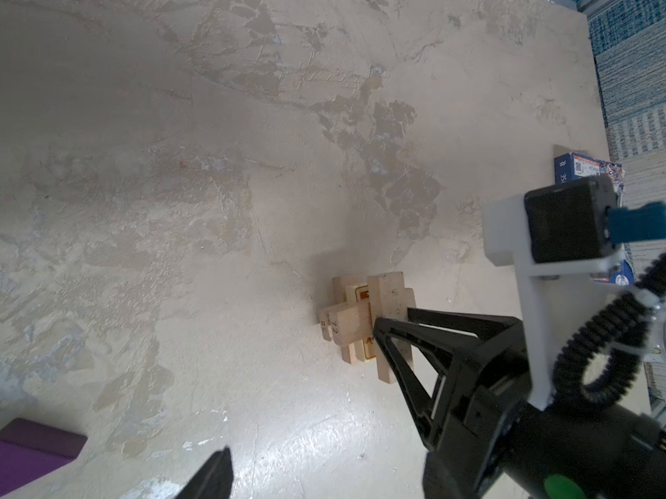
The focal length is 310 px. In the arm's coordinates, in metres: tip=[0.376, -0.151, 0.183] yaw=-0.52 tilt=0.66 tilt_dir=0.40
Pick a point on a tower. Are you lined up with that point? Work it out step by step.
Tower: at (363, 321)
Going straight down, the gripper lands at: (234, 340)
Offset right in the image ≈ 0.086 m
Offset up in the image ≈ 0.016 m
Image right, in the arm's axes = (cos(yaw), sin(yaw)) = (cos(-0.52), sin(-0.52)) = (0.868, -0.497)
Image up, in the arm's axes = (-sin(yaw), cos(yaw)) = (0.497, 0.868)
Move = offset right * image right + offset up * image up = 0.086 * (0.868, -0.497) + 0.016 * (0.497, 0.868) = (0.083, -0.029) m
Target = tip + move = (0.376, -0.151) + (0.083, -0.029) = (0.459, -0.180) m
Distance to move = sqrt(0.083^2 + (-0.029)^2) = 0.088 m
Lined up (within 0.02 m)? 0.088 >= 0.02, so no
